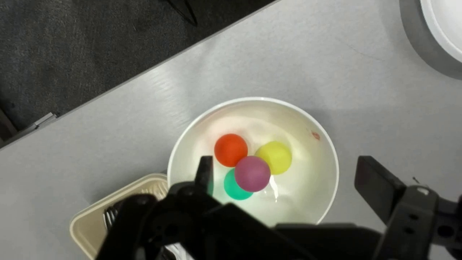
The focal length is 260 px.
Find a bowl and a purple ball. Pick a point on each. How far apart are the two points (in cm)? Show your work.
Bowl: pixel (314, 173), depth ~ 31.0 cm
Purple ball: pixel (252, 173), depth ~ 29.0 cm
Difference across the image ~ 7.4 cm
Depth difference = 31.0 - 29.0 = 2.0 cm
Straight-line distance = sqrt(difference across the image**2 + depth difference**2) = sqrt(7.4**2 + 2.0**2) = 7.7 cm
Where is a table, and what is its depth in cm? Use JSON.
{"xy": [360, 86], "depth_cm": 32.4}
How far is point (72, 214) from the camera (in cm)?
37.7
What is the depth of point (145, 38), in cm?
107.2
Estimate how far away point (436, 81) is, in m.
0.322
